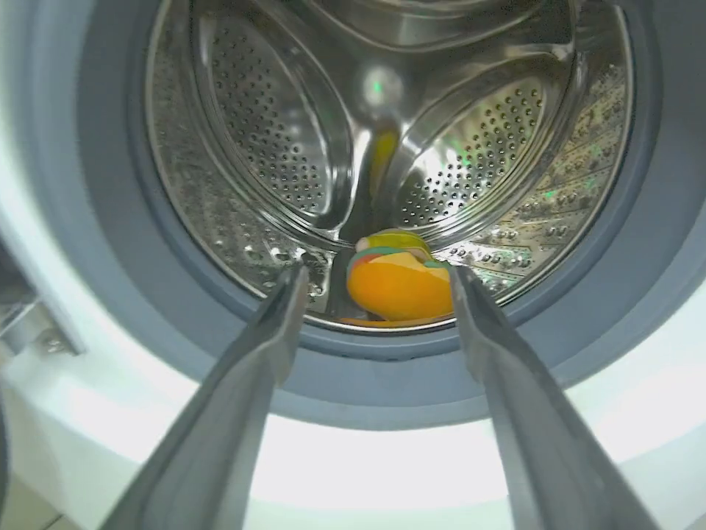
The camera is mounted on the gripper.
Using depth, how far is the surface at 482,206 from the grey gasket seen at 103,221?
Roughly 51cm
Depth to the plush toy seen at 400,283, please.
Roughly 42cm
Which is closer to where the photo was taken from, the surface at 372,341 or the grey gasket seen at 103,221?
The grey gasket seen at 103,221
the surface at 623,298 or the surface at 681,144 nearer to camera
The surface at 681,144
